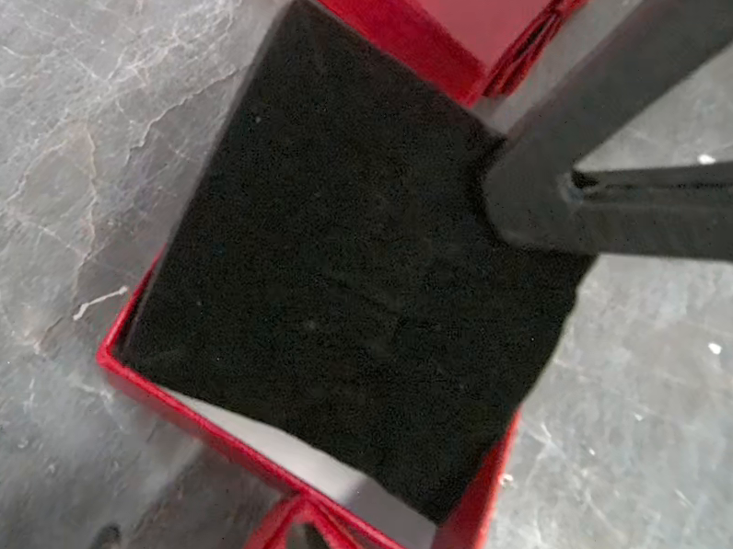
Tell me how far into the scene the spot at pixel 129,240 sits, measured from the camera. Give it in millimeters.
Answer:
Its depth is about 158 mm.
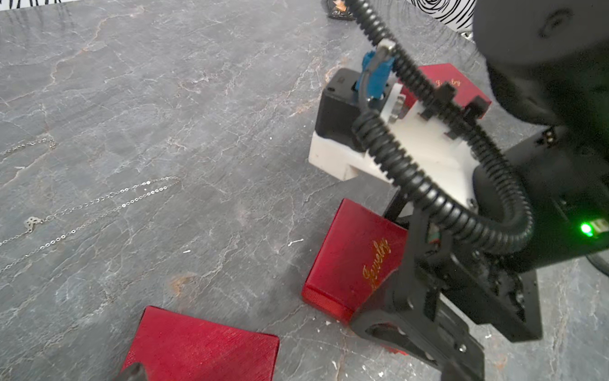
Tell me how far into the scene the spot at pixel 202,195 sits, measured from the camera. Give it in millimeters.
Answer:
Its depth is about 279 mm.
